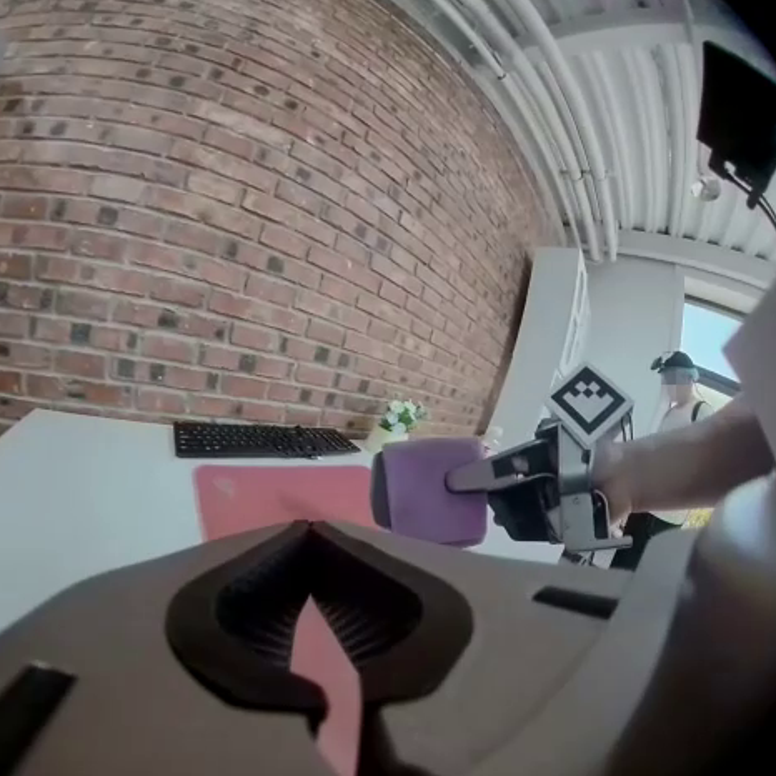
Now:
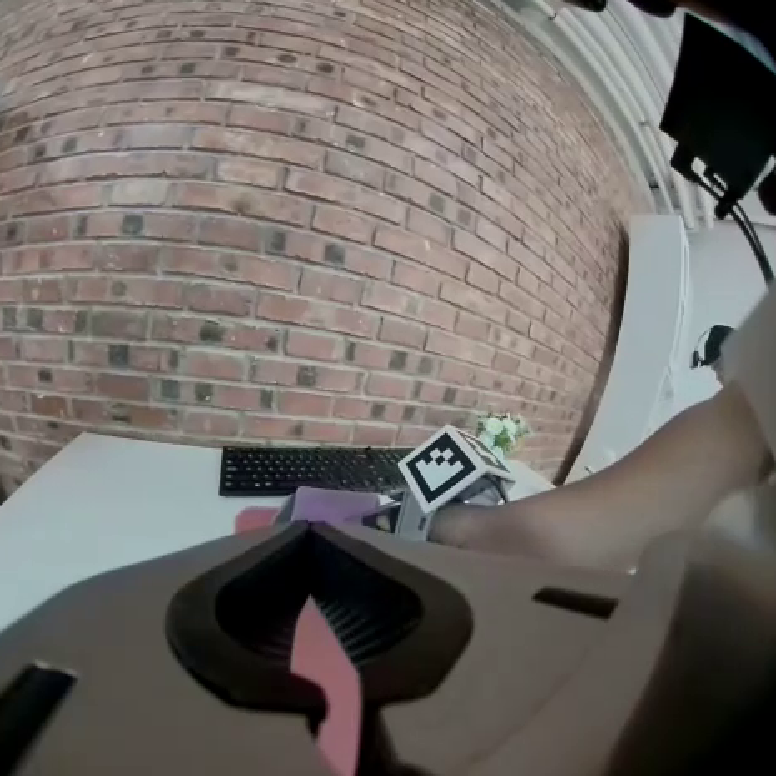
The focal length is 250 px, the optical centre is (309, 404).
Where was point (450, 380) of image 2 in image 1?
[364, 373]
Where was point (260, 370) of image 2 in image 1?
[208, 355]
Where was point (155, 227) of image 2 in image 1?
[128, 222]
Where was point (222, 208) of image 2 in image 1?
[188, 215]
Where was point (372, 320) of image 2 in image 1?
[301, 320]
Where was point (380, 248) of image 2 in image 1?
[312, 264]
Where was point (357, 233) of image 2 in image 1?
[294, 250]
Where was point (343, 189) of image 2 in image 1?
[288, 212]
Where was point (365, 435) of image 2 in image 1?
[294, 416]
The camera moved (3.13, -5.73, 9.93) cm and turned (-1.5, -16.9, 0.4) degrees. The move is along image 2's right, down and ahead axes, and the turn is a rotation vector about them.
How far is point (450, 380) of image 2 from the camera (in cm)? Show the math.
Same point in image 1: (364, 373)
Lens distortion: too large to triangulate
Depth by eye ≈ 57.6 cm
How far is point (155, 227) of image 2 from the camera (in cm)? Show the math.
Same point in image 1: (128, 222)
Lens distortion: too large to triangulate
Depth by eye ≈ 33.7 cm
